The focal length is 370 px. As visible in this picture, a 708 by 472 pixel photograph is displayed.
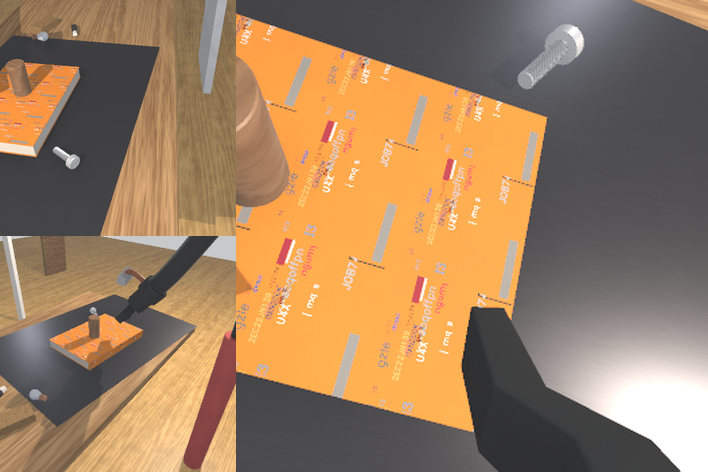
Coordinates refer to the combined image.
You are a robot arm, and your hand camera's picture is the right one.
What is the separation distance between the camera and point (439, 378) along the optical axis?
16.7cm

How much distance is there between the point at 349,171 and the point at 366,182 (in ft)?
0.034

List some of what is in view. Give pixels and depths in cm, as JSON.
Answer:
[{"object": "book", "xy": [290, 269], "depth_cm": 15.5}, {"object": "bolt", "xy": [559, 50], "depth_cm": 24.8}]

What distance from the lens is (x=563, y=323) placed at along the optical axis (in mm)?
222

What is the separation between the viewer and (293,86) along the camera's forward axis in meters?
0.176

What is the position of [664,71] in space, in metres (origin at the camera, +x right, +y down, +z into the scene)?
(0.134, -0.118, 0.295)

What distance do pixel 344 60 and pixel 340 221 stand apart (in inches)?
3.54

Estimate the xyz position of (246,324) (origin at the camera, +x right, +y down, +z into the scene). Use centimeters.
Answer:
(-9.8, 3.9, 14.4)

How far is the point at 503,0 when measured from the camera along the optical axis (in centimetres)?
26.6

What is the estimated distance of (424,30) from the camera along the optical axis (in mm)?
240

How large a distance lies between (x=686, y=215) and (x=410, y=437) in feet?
0.725

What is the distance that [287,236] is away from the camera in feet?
0.519

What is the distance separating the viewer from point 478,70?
245mm

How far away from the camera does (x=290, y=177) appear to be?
6.49 inches

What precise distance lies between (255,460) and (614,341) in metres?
0.200
